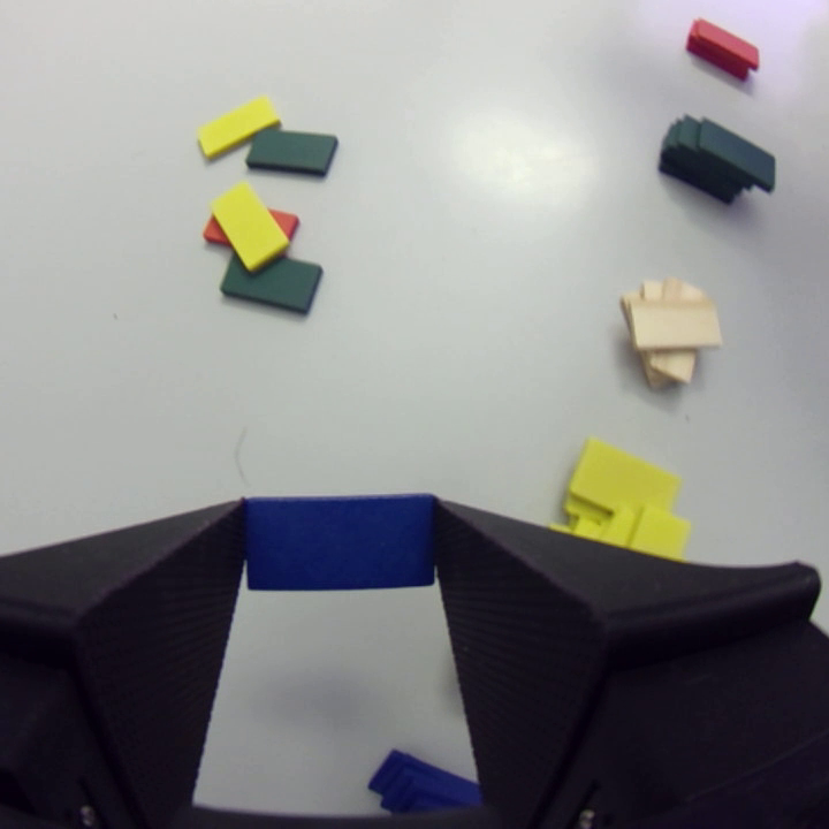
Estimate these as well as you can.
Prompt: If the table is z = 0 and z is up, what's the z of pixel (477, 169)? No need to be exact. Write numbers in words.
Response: Zero centimetres

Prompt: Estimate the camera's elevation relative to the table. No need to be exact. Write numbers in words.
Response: Twenty centimetres

